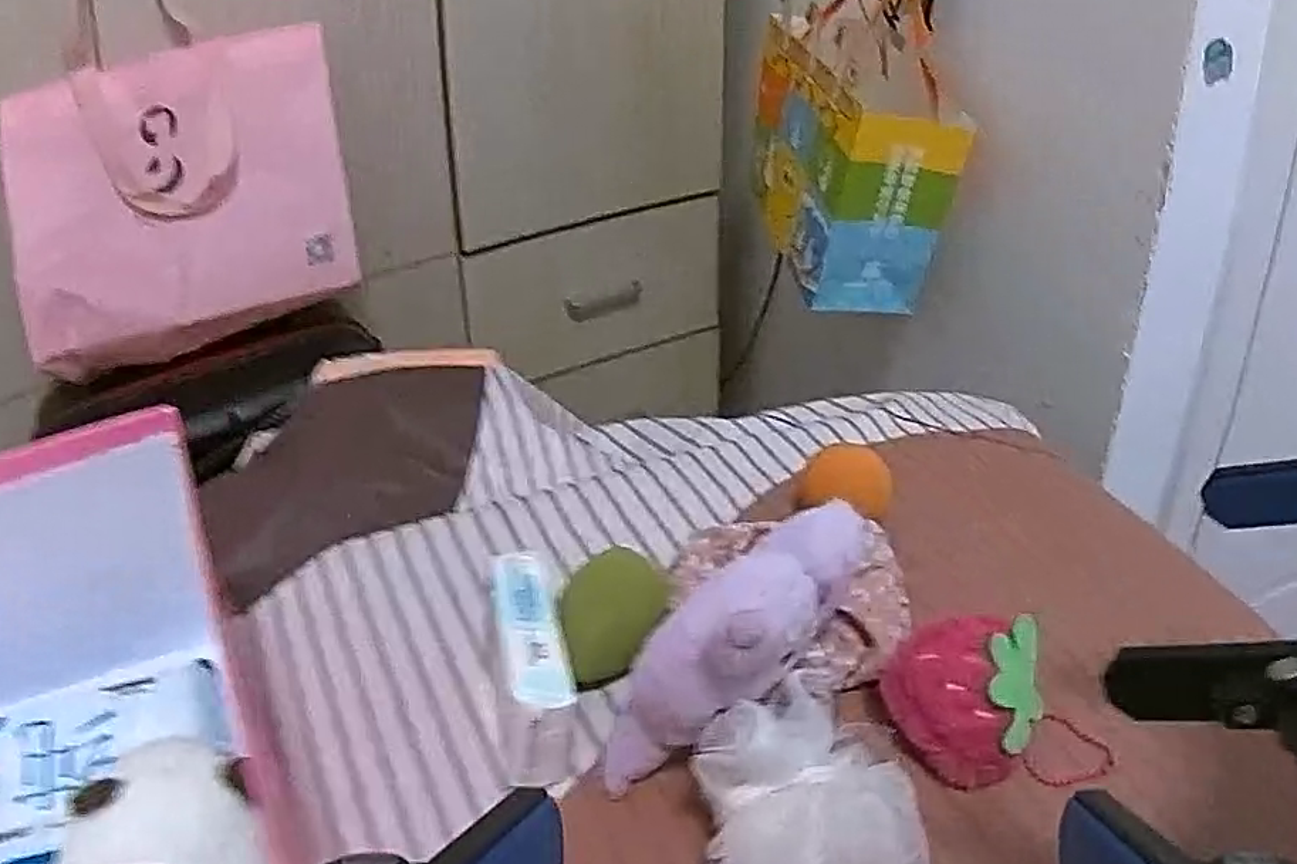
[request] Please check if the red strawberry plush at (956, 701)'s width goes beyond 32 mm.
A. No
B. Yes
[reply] B
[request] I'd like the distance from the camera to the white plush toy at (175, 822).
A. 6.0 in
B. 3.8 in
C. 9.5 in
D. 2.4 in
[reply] C
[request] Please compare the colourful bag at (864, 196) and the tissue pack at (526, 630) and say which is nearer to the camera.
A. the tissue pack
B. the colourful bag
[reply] A
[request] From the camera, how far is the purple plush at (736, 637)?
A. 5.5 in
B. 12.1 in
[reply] B
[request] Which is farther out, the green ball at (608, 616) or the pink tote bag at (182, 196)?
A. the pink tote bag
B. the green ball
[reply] A
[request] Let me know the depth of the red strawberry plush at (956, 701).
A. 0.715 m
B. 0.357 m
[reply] B
